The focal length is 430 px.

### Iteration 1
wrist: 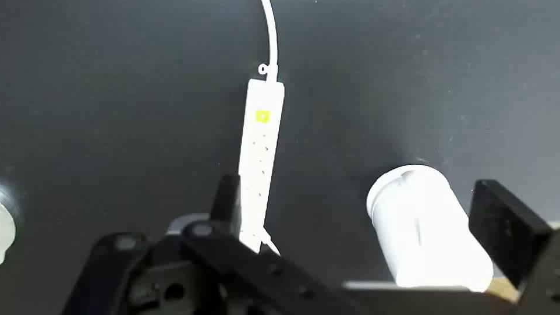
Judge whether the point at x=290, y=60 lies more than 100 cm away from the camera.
No.
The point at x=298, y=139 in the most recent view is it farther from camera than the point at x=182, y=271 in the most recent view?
Yes.

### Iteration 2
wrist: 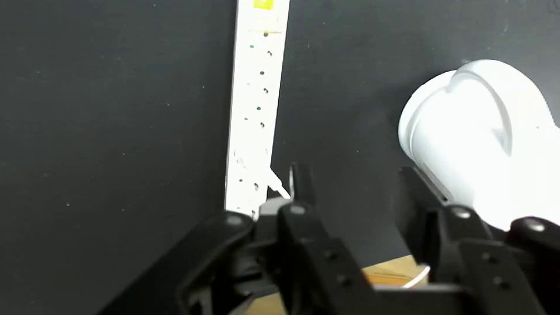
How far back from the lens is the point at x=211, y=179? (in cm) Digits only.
55.0
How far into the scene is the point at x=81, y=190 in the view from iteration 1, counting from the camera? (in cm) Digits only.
69.0

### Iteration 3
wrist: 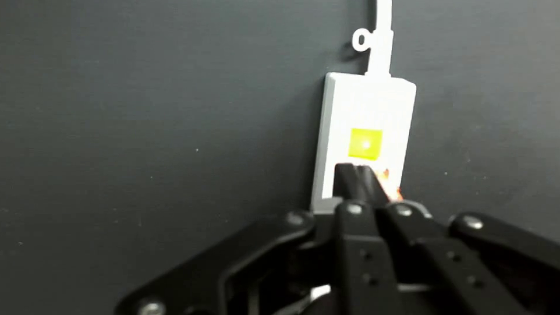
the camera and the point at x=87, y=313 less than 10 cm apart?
No.
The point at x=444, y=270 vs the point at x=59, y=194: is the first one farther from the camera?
No.
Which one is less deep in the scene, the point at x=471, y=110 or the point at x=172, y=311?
point at x=172, y=311
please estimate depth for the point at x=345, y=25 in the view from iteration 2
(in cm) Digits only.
47.3
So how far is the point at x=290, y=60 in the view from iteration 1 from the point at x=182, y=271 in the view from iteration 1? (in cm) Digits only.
50.5
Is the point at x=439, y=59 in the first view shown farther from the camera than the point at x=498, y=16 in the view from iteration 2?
Yes.
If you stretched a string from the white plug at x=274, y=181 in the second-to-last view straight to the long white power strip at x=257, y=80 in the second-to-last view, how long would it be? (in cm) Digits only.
13.3
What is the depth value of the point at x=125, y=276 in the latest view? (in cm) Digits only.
32.2
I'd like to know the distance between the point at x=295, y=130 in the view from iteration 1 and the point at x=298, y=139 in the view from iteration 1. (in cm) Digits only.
1.7
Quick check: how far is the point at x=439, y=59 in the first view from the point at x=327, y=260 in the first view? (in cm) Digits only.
39.8
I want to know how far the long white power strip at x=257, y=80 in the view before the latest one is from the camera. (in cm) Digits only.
46.7
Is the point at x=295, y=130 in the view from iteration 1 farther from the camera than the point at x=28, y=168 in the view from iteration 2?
Yes.
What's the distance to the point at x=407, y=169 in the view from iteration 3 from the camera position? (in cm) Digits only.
31.2
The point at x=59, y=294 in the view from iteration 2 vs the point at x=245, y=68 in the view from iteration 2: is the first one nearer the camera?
No.
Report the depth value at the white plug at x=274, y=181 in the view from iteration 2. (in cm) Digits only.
53.1
